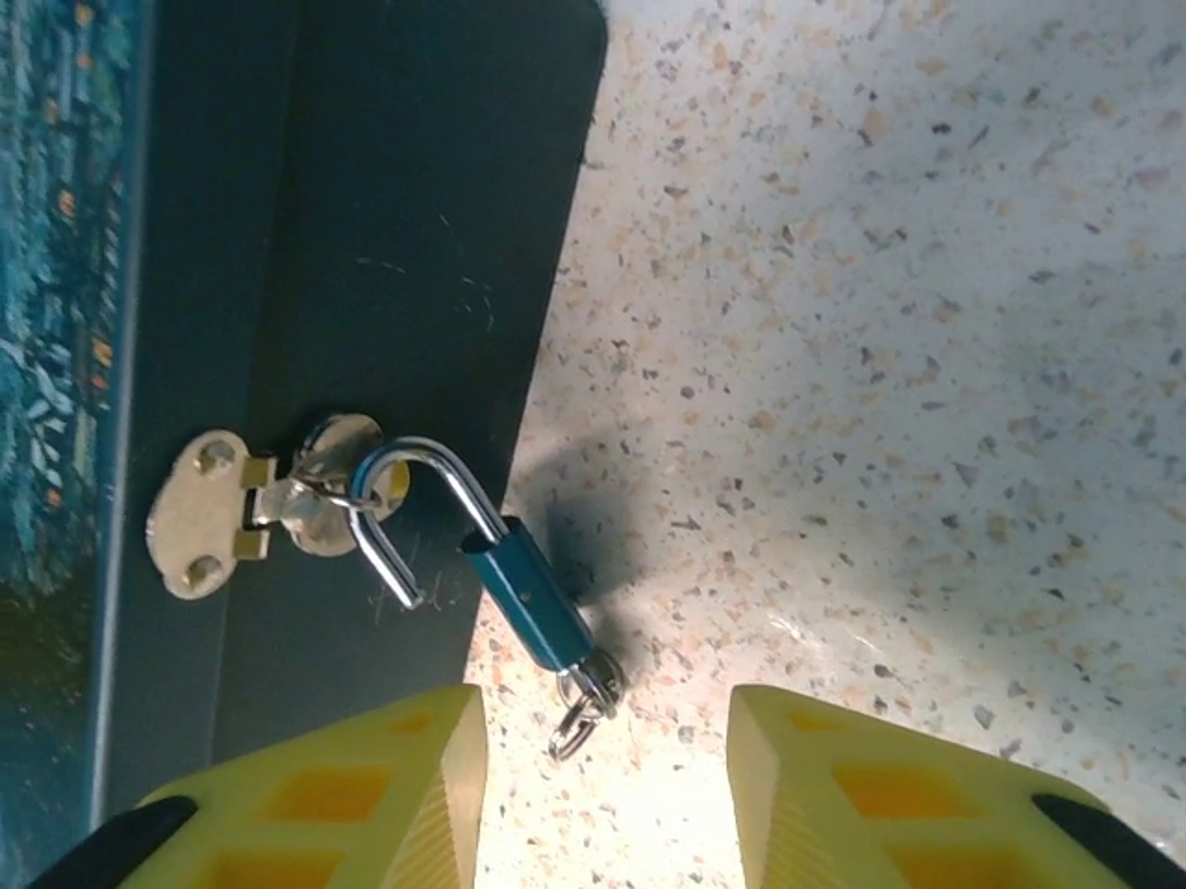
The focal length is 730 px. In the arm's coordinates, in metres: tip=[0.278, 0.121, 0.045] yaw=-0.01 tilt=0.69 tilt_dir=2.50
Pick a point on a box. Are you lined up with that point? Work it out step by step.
Box: at (373, 223)
Where the gripper would land, going straight down: (725, 639)
Offset right in the picture ≈ -0.031 m
Offset up in the picture ≈ 0.066 m
Picture right, in the arm's axes = (cos(yaw), sin(yaw)) = (cos(-0.01), sin(-0.01)) = (1.000, -0.010)
Picture up, in the arm's axes = (-sin(yaw), cos(yaw)) = (0.010, 1.000)
Move = offset right × picture right + offset up × picture up = -0.031 × (1.000, -0.010) + 0.066 × (0.010, 1.000) = (-0.030, 0.066) m
Target = tip + move = (0.278, 0.121) + (-0.030, 0.066) = (0.248, 0.187) m
Distance to move = √((-0.030)² + 0.066²) = 0.072 m
Lined up (within 0.02 m)? 0.072 ≥ 0.02, so no
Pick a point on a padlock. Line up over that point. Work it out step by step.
Padlock: at (529, 597)
Where the gripper would land, going straight down: (725, 639)
Offset right in the picture ≈ -0.025 m
Offset up in the picture ≈ 0.009 m
Picture right, in the arm's axes = (cos(yaw), sin(yaw)) = (cos(-0.01), sin(-0.01)) = (1.000, -0.010)
Picture up, in the arm's axes = (-sin(yaw), cos(yaw)) = (0.010, 1.000)
Move = offset right × picture right + offset up × picture up = -0.025 × (1.000, -0.010) + 0.009 × (0.010, 1.000) = (-0.025, 0.009) m
Target = tip + move = (0.278, 0.121) + (-0.025, 0.009) = (0.253, 0.130) m
Distance to move = √((-0.025)² + 0.009²) = 0.027 m
Lined up to begin with (within 0.02 m)? 0.027 ≥ 0.02, so no
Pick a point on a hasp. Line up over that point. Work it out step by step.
Hasp: at (206, 521)
Where the gripper would land, going straight down: (725, 639)
Offset right in the picture ≈ -0.041 m
Offset up in the picture ≈ 0.027 m
Picture right, in the arm's axes = (cos(yaw), sin(yaw)) = (cos(-0.01), sin(-0.01)) = (1.000, -0.010)
Picture up, in the arm's axes = (-sin(yaw), cos(yaw)) = (0.010, 1.000)
Move = offset right × picture right + offset up × picture up = -0.041 × (1.000, -0.010) + 0.027 × (0.010, 1.000) = (-0.041, 0.027) m
Target = tip + move = (0.278, 0.121) + (-0.041, 0.027) = (0.237, 0.148) m
Distance to move = √((-0.041)² + 0.027²) = 0.049 m
Lined up to begin with (within 0.02 m)? 0.049 ≥ 0.02, so no
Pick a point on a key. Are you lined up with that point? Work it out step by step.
Key: at (579, 708)
Where the gripper would land, going straight down: (725, 639)
Offset right in the picture ≈ -0.025 m
Offset up in the picture ≈ -0.014 m
Picture right, in the arm's axes = (cos(yaw), sin(yaw)) = (cos(-0.01), sin(-0.01)) = (1.000, -0.010)
Picture up, in the arm's axes = (-sin(yaw), cos(yaw)) = (0.010, 1.000)
Move = offset right × picture right + offset up × picture up = -0.025 × (1.000, -0.010) + (-0.014) × (0.010, 1.000) = (-0.025, -0.014) m
Target = tip + move = (0.278, 0.121) + (-0.025, -0.014) = (0.253, 0.107) m
Distance to move = √((-0.025)² + (-0.014)²) = 0.029 m
Lined up (within 0.02 m)? 0.029 ≥ 0.02, so no
